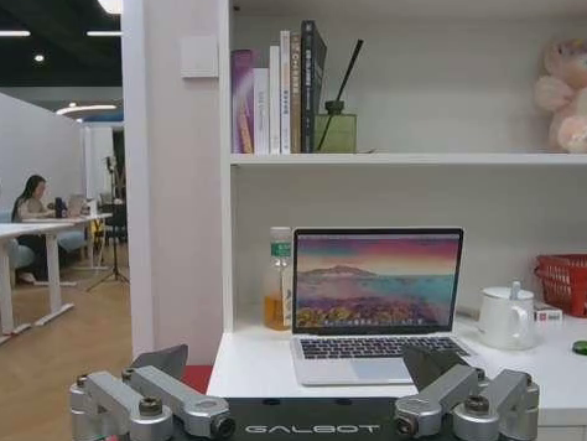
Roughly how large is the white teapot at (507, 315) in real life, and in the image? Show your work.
True span ≈ 11.1 cm
Edges: (507, 288), (507, 349)
Apparent span = 349 - 288 = 61 px
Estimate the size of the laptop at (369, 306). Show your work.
True span ≈ 29.5 cm
Edges: (292, 307), (453, 305)
Apparent span = sqrt((453 - 292)^2 + (307 - 305)^2) = 161 px
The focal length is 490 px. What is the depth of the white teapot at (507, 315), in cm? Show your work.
Depth = focal length * true span / apparent span = 490 * 11.1 / 61 = 89.2 cm
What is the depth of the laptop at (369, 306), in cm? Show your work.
Depth = focal length * true span / apparent span = 490 * 29.5 / 161 = 89.8 cm
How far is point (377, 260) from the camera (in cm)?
86.1
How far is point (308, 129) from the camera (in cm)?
96.1
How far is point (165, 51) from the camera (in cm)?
112.8
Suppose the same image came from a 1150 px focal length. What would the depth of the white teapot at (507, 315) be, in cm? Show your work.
Depth = focal length * true span / apparent span = 1150 * 11.1 / 61 = 209.3 cm
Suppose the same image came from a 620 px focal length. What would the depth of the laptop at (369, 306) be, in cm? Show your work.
Depth = focal length * true span / apparent span = 620 * 29.5 / 161 = 113.6 cm
